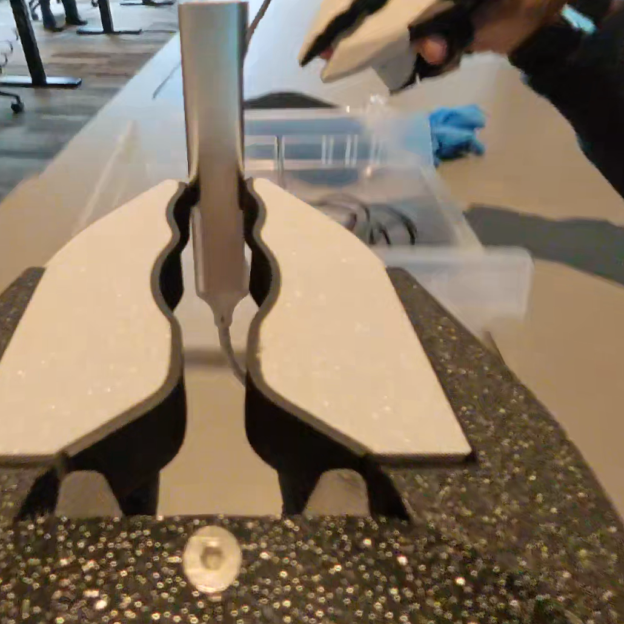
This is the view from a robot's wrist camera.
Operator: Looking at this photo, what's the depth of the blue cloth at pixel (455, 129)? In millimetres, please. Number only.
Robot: 598
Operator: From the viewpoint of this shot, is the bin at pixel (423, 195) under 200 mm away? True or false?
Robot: false
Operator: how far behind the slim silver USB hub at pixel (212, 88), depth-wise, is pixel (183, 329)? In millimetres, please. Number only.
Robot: 266
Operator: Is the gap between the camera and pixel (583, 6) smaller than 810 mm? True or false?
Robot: true
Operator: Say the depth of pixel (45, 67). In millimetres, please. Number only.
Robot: 2850
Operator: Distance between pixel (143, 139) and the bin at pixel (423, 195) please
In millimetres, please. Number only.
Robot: 285
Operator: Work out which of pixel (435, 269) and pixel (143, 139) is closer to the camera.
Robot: pixel (435, 269)
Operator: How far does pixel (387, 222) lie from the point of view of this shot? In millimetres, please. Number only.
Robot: 494
